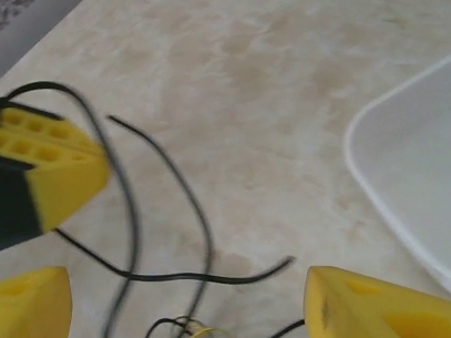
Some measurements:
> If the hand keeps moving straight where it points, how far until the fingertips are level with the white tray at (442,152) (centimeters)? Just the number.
24.0
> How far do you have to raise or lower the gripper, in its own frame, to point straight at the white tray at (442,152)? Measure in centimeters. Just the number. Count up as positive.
-10.2
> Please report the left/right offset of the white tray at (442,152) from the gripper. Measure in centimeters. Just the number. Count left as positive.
-21.1
